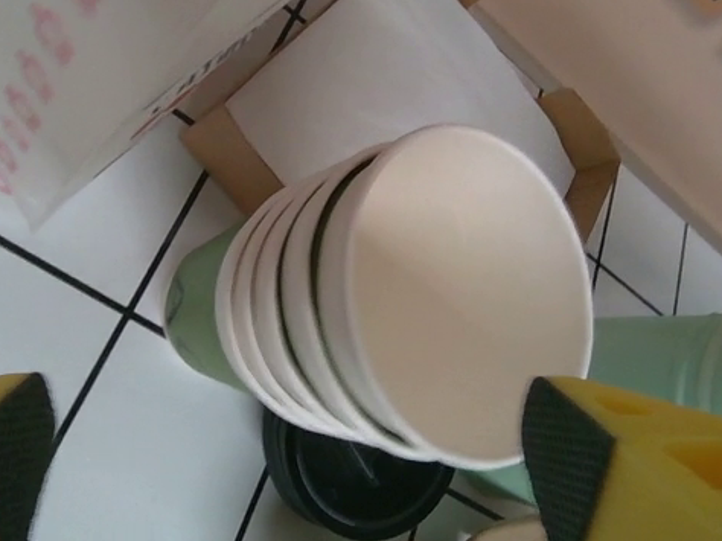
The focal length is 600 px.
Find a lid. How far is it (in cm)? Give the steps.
Pixel: (351, 488)
Edge pixels: (267, 462), (428, 511)
Apparent size = √((428 − 267)² + (511 − 462)²) = 168 px
Physical size ≈ 8.0 cm
Distance = focal length × physical size ÷ apparent size = 600 × 8.0 ÷ 168 = 28.6 cm
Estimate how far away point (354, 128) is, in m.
0.331
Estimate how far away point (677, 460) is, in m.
0.069
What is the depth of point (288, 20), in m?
0.362
